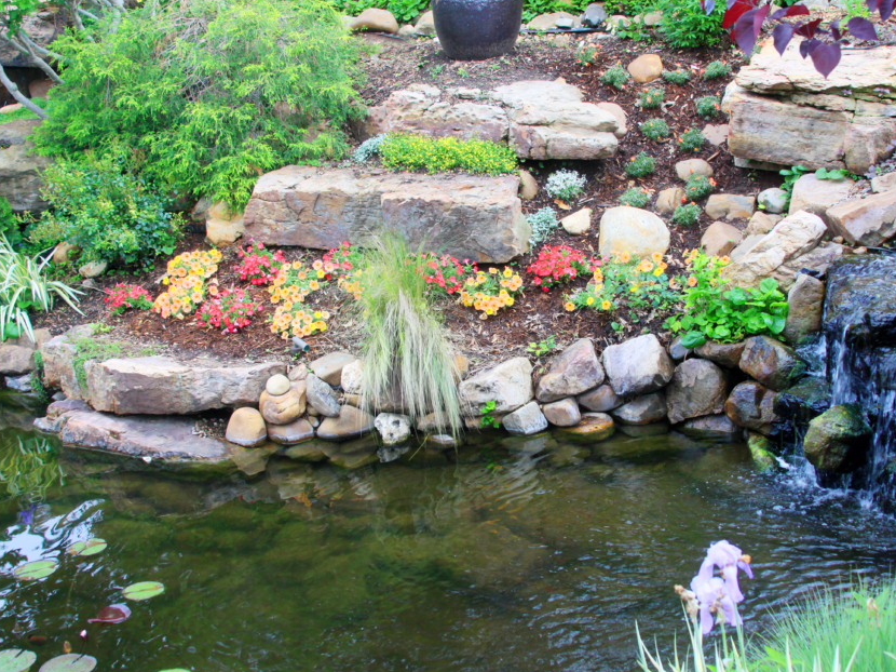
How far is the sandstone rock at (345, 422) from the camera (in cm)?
470.7
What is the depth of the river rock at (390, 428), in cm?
465.6
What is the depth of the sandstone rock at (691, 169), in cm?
604.7
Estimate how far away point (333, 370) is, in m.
4.766
